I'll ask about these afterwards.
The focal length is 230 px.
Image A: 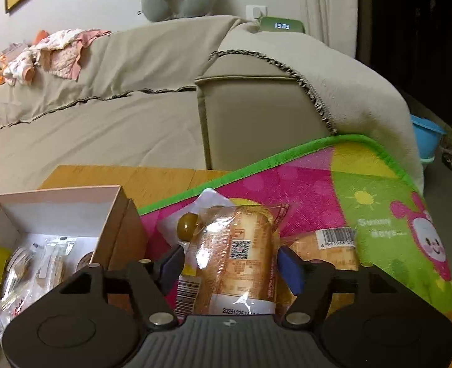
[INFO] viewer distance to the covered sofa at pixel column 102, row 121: 0.602 m
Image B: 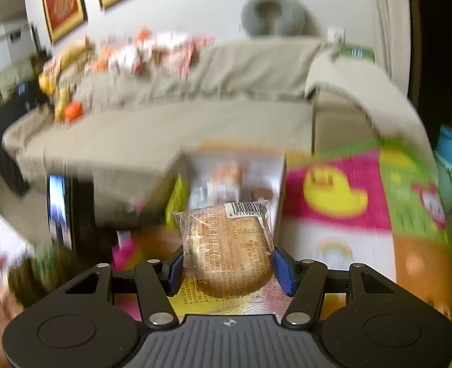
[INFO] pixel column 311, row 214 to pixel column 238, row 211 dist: 0.250 m
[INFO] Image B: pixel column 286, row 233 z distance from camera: 0.333 m
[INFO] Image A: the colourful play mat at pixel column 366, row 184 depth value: 0.249 m
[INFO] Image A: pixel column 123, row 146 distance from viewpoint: 0.484 m
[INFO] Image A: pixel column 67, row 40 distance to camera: 0.668 m
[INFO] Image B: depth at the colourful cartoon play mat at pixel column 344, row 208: 0.348 m
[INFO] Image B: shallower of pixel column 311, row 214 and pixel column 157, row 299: Pixel column 157, row 299
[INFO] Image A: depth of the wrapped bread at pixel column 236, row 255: 0.139 m
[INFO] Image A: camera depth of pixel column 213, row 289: 0.130 m
